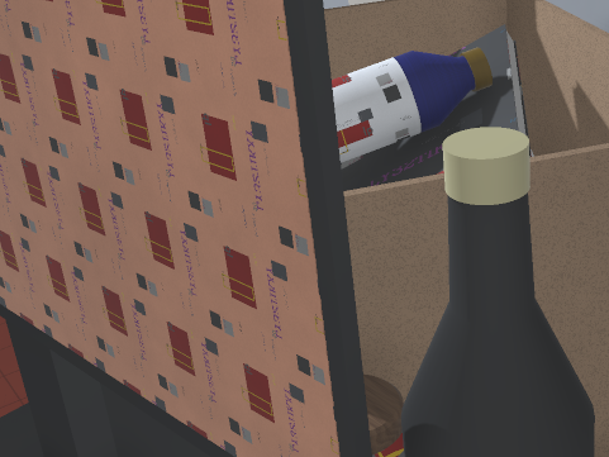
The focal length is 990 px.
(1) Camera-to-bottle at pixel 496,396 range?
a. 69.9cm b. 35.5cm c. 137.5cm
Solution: b.
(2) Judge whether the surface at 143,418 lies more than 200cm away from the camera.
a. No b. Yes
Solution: a.
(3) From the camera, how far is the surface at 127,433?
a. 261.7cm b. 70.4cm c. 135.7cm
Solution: b.
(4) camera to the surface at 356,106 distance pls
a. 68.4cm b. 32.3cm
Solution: a.
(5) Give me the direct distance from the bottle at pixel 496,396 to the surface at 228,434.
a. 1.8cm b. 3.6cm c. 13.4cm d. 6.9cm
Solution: c.
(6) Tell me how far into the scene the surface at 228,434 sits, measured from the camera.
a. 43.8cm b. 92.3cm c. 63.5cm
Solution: a.
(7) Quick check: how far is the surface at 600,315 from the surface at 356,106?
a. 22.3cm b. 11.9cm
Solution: a.
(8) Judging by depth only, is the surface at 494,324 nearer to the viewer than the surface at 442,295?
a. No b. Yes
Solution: b.
